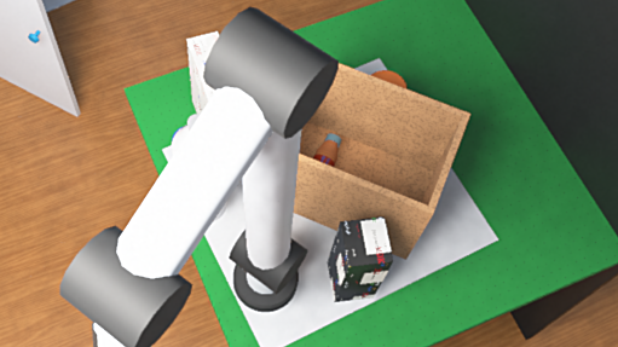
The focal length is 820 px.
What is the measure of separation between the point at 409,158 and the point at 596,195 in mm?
357

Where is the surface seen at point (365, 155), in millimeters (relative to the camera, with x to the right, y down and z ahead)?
(109, -35, 1581)

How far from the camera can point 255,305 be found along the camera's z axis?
140.7 centimetres

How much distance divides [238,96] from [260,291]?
2.353ft

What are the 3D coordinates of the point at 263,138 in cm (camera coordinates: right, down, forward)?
(-4.3, -3.3, 76.5)

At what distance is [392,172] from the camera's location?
1.57 m

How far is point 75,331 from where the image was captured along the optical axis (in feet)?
6.57

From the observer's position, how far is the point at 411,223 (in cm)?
135.9

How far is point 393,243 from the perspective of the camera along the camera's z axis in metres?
1.46

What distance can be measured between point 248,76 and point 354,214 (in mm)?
714

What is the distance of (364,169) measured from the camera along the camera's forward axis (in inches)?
61.71

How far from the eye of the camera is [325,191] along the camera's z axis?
54.52 inches

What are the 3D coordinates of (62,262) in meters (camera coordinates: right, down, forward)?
(-0.635, 0.231, 2.074)

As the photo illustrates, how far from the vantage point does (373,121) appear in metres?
1.51

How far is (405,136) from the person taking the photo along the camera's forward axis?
4.940ft
